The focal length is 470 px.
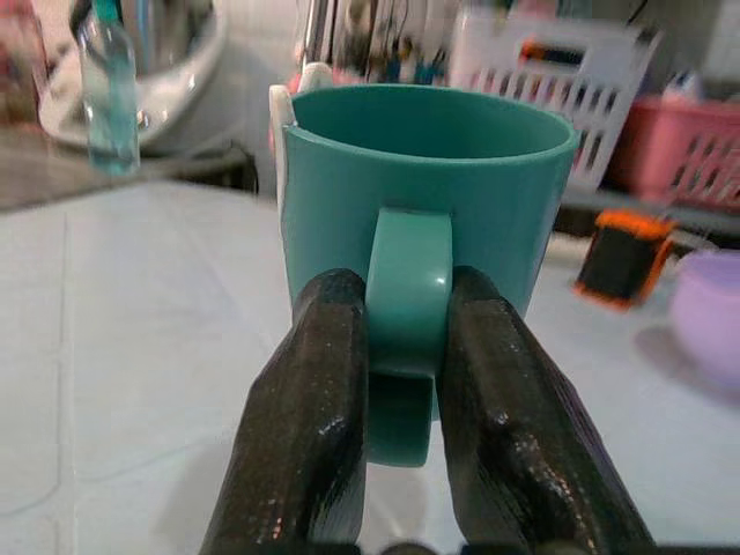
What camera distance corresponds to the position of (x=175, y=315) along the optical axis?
1.069ft

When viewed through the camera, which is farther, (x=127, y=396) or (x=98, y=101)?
(x=98, y=101)

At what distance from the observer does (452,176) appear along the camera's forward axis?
0.092 m

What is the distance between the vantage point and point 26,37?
89.8 cm

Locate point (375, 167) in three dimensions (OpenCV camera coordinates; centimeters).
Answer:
(0.1, -2.1, 9.4)

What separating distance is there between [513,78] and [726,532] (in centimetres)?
50.9

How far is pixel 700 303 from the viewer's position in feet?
1.039

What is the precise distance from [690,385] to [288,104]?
334 mm

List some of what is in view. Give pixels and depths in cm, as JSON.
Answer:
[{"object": "teal mug", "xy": [428, 208], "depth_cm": 9.6}]

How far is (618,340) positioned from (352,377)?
0.372 metres

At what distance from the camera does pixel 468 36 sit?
0.565m

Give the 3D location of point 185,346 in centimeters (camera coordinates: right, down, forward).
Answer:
(-11.4, 4.6, 29.0)

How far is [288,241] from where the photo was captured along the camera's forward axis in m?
0.127

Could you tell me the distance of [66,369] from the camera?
252mm

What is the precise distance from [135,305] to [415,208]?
0.297 m

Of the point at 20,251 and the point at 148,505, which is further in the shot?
the point at 20,251

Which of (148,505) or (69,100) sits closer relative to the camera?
(148,505)

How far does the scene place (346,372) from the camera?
6.2 cm
